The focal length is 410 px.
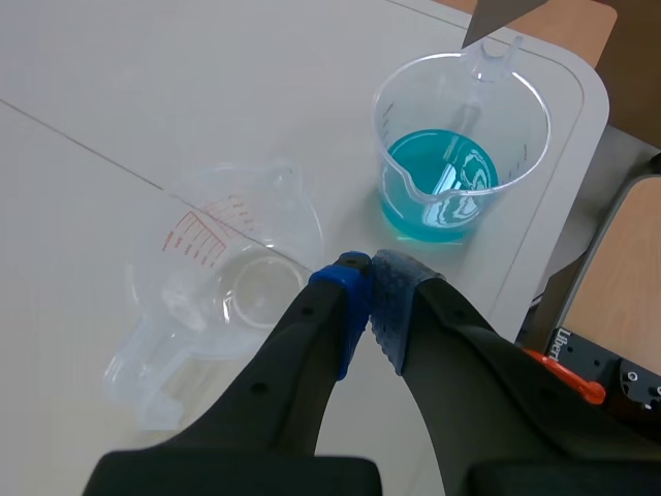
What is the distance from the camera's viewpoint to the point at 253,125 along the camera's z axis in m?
0.314

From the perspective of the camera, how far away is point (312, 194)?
29.1 cm

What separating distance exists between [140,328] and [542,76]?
0.332m

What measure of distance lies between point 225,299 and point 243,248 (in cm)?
3.7

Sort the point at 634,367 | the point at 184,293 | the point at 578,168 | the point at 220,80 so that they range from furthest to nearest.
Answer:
1. the point at 634,367
2. the point at 220,80
3. the point at 578,168
4. the point at 184,293

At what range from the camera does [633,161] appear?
117.1cm

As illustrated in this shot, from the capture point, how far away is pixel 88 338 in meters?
0.262

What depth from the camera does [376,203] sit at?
286mm

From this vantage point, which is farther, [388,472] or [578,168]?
[578,168]

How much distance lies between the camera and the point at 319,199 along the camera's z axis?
0.948ft

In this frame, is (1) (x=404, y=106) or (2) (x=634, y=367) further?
(2) (x=634, y=367)

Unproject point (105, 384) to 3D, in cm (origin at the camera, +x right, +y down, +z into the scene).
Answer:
(-14.2, 8.1, 25.1)

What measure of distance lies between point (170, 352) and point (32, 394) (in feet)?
0.441

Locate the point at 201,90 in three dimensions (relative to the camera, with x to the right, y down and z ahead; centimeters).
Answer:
(-10.7, -13.4, 32.8)

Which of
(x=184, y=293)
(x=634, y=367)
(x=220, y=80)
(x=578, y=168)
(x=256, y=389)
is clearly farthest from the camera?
(x=634, y=367)

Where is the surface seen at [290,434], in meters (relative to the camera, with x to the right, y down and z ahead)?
(-0.007, 0.028, 0.064)

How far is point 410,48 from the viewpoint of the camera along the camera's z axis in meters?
0.335

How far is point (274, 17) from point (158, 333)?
296 mm

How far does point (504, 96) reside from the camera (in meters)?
0.232

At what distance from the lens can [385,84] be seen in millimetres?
223

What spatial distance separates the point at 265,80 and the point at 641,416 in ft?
1.537

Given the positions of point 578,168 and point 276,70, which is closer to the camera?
point 578,168

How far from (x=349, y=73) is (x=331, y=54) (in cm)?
2.7
